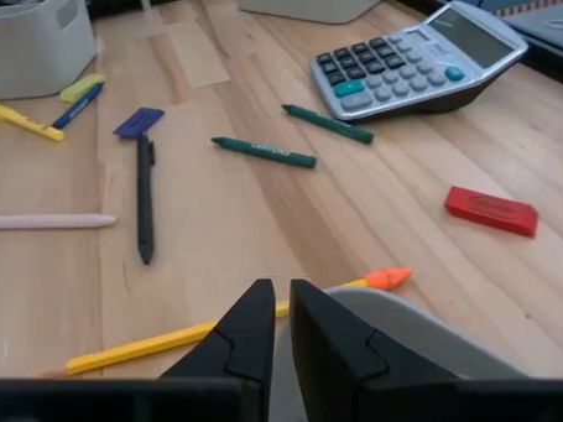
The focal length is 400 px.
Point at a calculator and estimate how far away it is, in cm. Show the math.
Pixel: (422, 68)
Edge pixels: (328, 105), (513, 31)
Size in the image = sqrt((513 - 328)^2 + (105 - 31)^2) = 199 px
Physical size: about 15.0 cm
Distance = focal length * physical size / size in the image = 400 * 15.0 / 199 = 30.2 cm
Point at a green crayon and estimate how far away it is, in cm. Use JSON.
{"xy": [298, 160], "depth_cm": 28.9}
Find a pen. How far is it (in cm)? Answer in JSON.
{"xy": [82, 103], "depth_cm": 39.1}
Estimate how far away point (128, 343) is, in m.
0.20
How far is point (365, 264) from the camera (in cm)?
22.4
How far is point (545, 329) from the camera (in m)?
0.19
